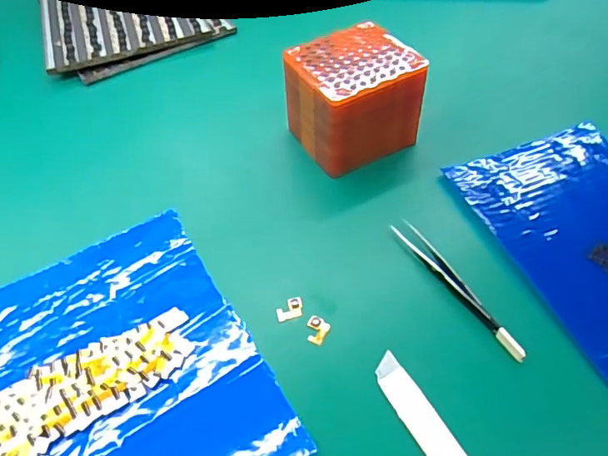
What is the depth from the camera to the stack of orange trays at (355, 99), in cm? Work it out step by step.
Edges: (354, 24), (354, 169)
True span across the line of sight ≈ 12.3 cm
Span in the image = 169 − 24 = 145 px
Focal length ≈ 510 px
Distance = focal length × true span / span in the image = 510 × 12.3 / 145 = 43.3 cm
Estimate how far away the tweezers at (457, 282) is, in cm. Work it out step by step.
Edges: (392, 225), (523, 361)
True span across the line of sight ≈ 13.0 cm
Span in the image = √((523 − 392)² + (361 − 225)²) = 189 px
Distance = focal length × true span / span in the image = 510 × 13.0 / 189 = 35.1 cm
